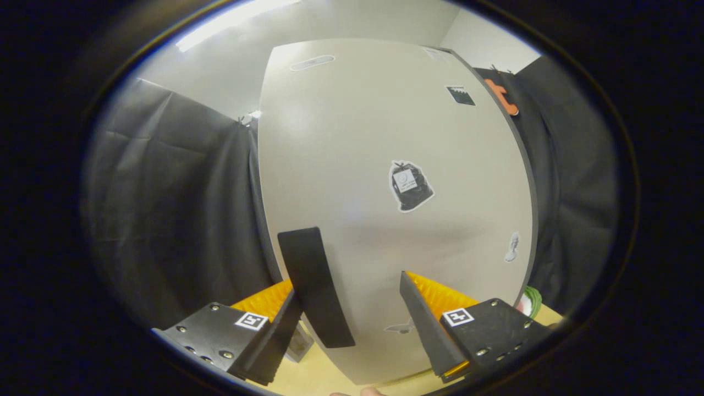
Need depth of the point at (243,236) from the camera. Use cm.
70.3 centimeters or so.
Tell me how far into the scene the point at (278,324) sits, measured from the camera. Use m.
Maybe 0.069 meters.
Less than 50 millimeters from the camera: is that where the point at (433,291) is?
no
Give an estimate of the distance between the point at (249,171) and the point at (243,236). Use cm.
38.3 centimeters or so.
